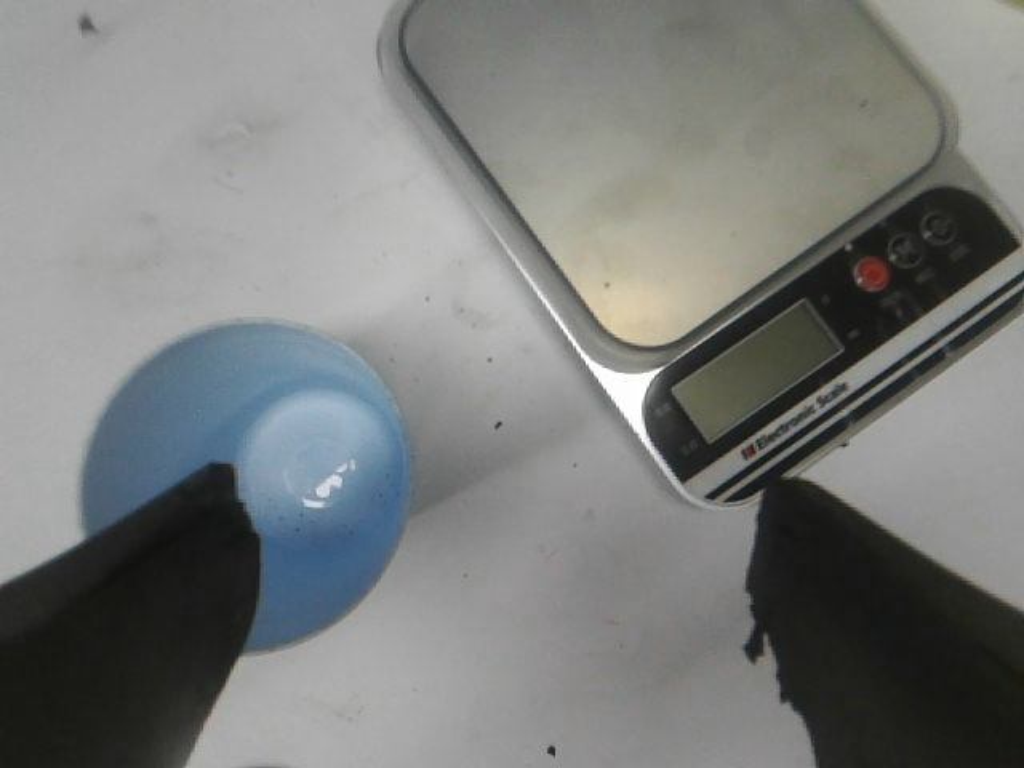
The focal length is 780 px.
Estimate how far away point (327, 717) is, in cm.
25.2
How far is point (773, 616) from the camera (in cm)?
11.1
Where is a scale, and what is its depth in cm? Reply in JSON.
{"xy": [672, 162], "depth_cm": 24.3}
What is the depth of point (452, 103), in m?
0.246
